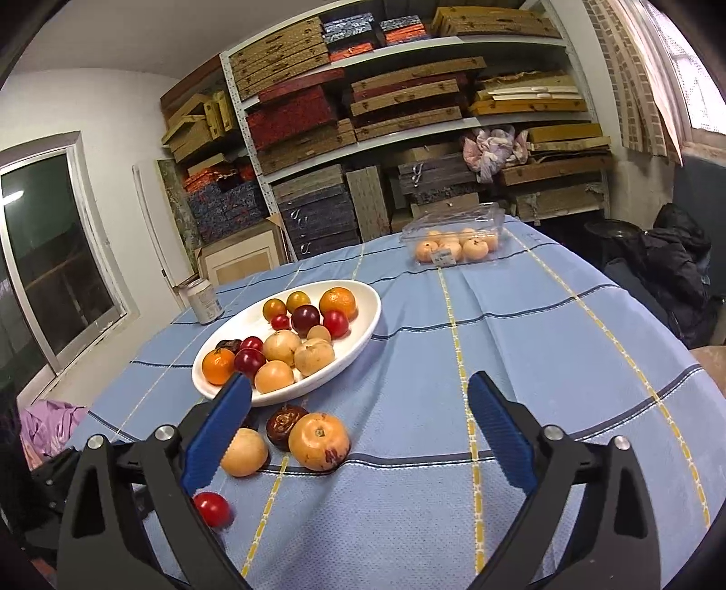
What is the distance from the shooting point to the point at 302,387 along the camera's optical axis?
23.4 cm

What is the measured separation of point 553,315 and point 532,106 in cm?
132.7

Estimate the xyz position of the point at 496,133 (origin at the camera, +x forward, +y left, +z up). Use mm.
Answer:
(1082, -682, 819)

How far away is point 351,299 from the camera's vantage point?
360 millimetres

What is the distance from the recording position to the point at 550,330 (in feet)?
0.77

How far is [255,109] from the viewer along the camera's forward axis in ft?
3.96

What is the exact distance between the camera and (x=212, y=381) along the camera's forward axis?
0.29m

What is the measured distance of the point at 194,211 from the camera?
157.3 cm

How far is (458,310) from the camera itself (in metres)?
0.33

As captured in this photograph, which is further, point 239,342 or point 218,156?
point 218,156

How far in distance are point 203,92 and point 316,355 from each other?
1.99 metres

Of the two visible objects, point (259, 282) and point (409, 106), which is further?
point (409, 106)

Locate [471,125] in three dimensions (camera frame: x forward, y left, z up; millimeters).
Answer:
(1095, -552, 853)

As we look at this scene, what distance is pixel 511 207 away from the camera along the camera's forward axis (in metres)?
1.21

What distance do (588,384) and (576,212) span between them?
141.2cm

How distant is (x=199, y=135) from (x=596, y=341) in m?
1.96

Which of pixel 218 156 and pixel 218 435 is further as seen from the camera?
pixel 218 156
